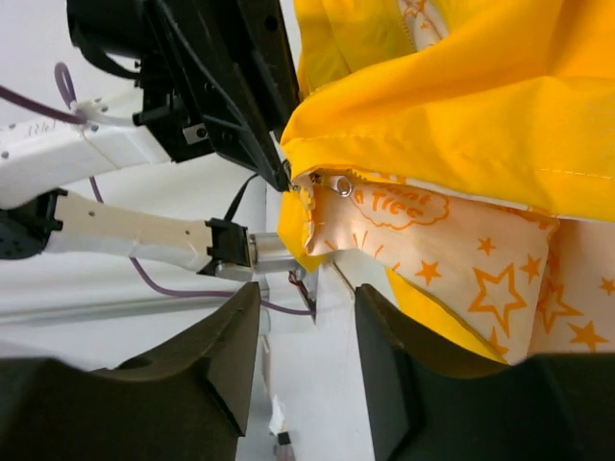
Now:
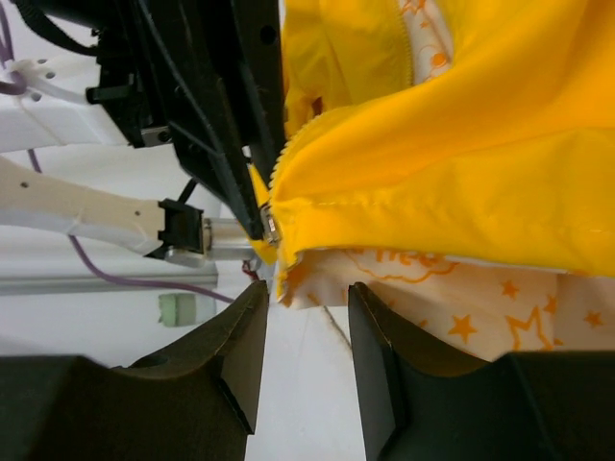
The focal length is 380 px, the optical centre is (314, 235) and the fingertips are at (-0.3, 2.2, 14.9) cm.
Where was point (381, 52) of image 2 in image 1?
[387, 56]
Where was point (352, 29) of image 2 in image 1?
[360, 39]
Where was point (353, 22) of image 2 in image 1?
[361, 33]
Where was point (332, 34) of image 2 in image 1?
[344, 47]
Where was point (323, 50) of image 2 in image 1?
[337, 63]
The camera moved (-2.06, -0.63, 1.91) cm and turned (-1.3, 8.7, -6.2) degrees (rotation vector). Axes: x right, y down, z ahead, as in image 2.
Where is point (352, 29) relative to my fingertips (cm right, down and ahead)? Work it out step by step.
Match in image 1: (360, 39)
Lens distortion: small
With the camera's turn undone = (360, 39) rotated by (1.3, -8.7, 6.2) degrees = (324, 33)
Disparity in x = 324 − 352 = -28 px
Pixels from centre = 324 − 314 = 10 px
Depth = (focal length × move right − pixels from centre × move ahead) / disparity = (380 × (-2.06) − 10 × 1.91) / (-28) = (-782.8 − 19.1) / (-28) = -801.9 / (-28) = 28.6 cm
Right of the camera ≈ 2.9 cm
Down from the camera ≈ -15.7 cm
Offset = (right, down, depth) − fingertips = (2.9, -15.7, 28.6) − (-0.3, 2.2, 14.9) = (3.2, -17.9, 13.7) cm
Between the fingers? no
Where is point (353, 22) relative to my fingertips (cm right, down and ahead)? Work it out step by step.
Match in image 1: (361, 33)
Lens distortion: small
With the camera's turn undone = (361, 33) rotated by (1.3, -8.7, 6.2) degrees = (325, 27)
Disparity in x = 325 − 353 = -28 px
Pixels from centre = 325 − 314 = 11 px
Depth = (focal length × move right − pixels from centre × move ahead) / disparity = (380 × (-2.06) − 11 × 1.91) / (-28) = (-782.8 − 21.01) / (-28) = -803.81 / (-28) = 28.7 cm
Right of the camera ≈ 3.0 cm
Down from the camera ≈ -16.3 cm
Offset = (right, down, depth) − fingertips = (3.0, -16.3, 28.7) − (-0.3, 2.2, 14.9) = (3.3, -18.5, 13.8) cm
Between the fingers? no
